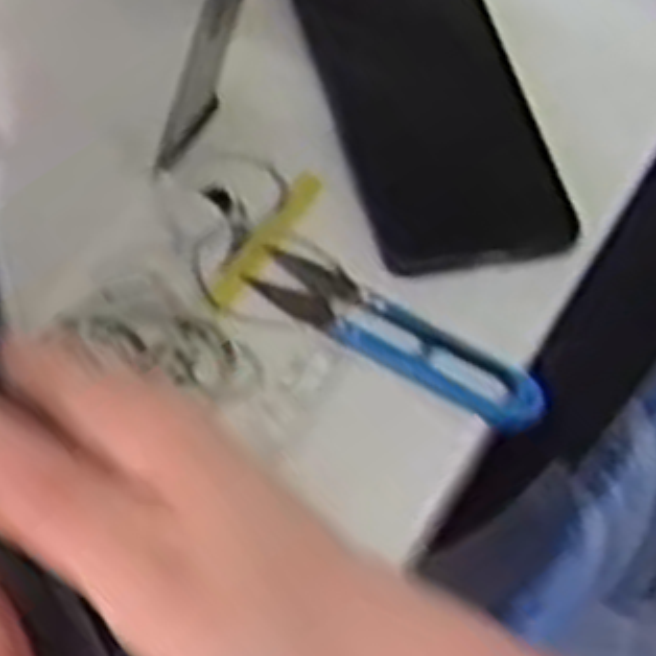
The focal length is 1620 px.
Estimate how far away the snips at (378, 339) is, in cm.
59.7
